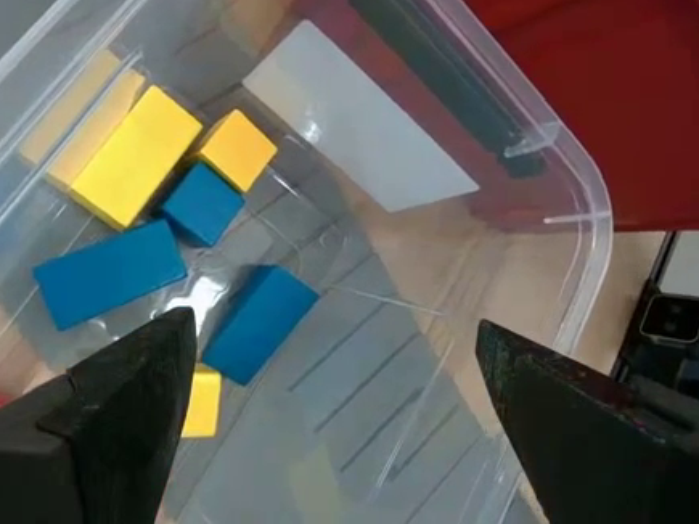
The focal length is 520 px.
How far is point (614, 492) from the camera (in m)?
0.068
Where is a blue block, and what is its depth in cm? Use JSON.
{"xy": [127, 266], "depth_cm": 24.6}
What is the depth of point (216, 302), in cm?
29.1
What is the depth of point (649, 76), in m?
0.217
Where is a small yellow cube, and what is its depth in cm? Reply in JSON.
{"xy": [238, 148], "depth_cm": 27.0}
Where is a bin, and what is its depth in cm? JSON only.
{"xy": [323, 36], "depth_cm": 21.3}
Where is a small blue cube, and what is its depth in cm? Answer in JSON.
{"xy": [203, 204], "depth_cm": 25.8}
